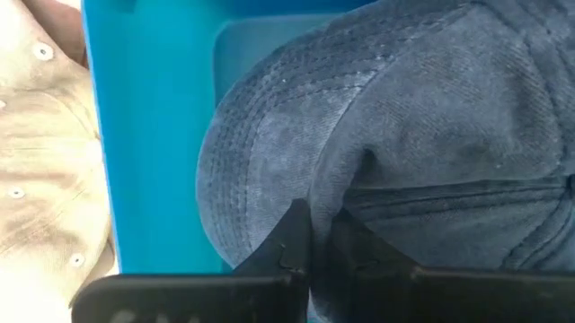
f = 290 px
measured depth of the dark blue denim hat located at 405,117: 9.1 centimetres
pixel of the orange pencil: no orange pencil visible
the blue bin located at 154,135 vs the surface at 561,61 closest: the surface at 561,61
